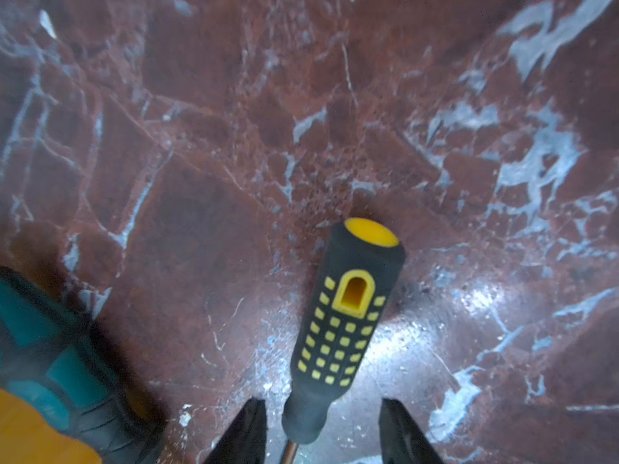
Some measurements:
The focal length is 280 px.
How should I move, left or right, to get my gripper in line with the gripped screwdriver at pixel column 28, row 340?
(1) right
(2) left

(2) left

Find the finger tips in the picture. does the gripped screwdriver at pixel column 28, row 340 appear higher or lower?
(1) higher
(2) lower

(1) higher

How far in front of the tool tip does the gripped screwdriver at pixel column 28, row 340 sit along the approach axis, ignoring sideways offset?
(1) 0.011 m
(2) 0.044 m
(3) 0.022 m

(3) 0.022 m

